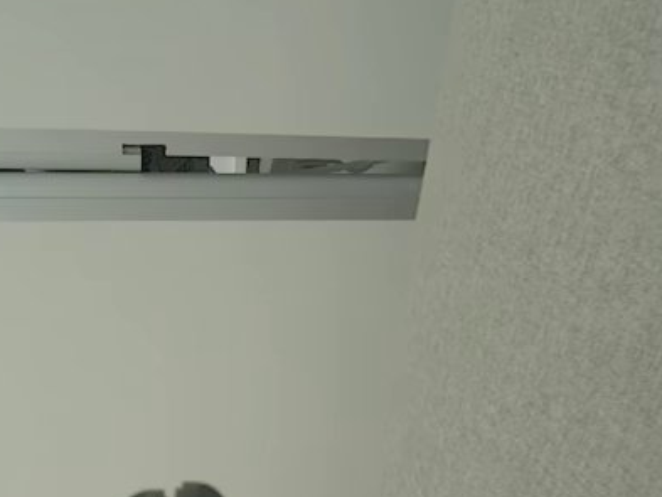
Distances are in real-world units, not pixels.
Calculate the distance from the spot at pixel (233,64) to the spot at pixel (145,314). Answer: Looks like 208 mm.
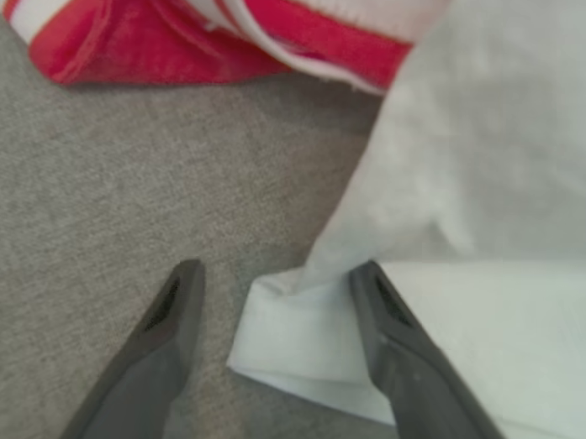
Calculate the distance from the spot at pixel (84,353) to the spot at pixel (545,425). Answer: Looks like 110 mm.
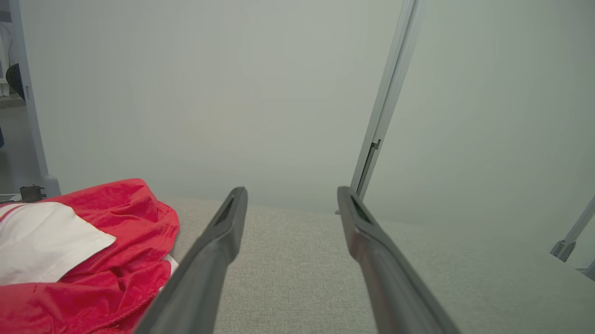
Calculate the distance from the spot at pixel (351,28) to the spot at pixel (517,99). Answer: Looks like 608 mm.
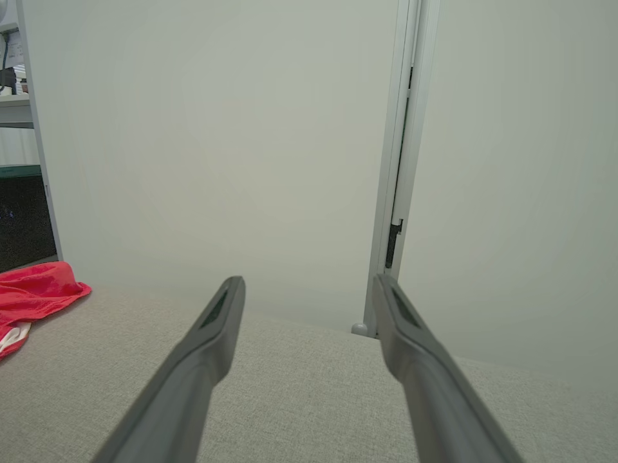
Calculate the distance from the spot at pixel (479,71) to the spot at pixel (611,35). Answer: Looks like 204 mm.
